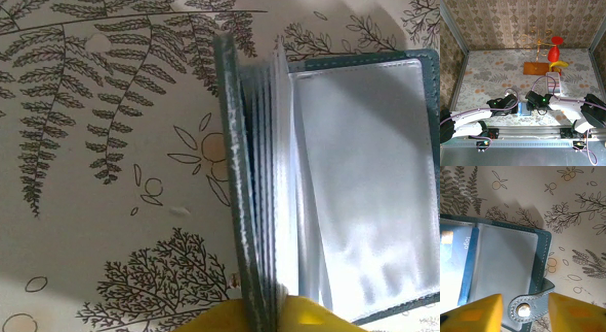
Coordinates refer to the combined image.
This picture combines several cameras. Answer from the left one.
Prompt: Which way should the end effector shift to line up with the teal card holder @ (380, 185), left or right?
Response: right

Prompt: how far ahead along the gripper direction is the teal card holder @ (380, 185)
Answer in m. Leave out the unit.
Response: 0.068

